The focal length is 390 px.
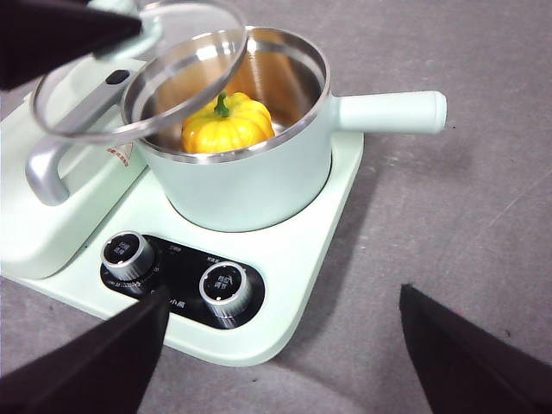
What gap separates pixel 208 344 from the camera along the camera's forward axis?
10.04 inches

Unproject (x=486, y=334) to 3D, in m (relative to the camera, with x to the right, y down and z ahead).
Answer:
(0.046, 0.029, 0.089)

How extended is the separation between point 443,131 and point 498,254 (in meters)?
0.16

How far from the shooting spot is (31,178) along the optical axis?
29.0cm

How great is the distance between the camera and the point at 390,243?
34.9 cm

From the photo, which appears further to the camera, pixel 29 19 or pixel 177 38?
pixel 177 38

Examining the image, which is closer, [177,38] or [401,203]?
[177,38]

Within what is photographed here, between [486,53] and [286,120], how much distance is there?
0.32 metres

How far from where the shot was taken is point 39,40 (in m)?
0.20

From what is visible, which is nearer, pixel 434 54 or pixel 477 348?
pixel 477 348

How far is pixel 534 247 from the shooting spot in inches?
12.94

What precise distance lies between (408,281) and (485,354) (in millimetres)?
254

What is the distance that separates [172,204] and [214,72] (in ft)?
0.39

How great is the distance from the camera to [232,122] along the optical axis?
0.31 metres

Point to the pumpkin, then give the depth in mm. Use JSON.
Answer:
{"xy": [226, 123], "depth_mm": 309}

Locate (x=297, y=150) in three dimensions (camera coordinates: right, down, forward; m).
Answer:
(0.010, -0.038, 0.264)

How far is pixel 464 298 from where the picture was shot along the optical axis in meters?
0.31

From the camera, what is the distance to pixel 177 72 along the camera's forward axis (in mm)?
328
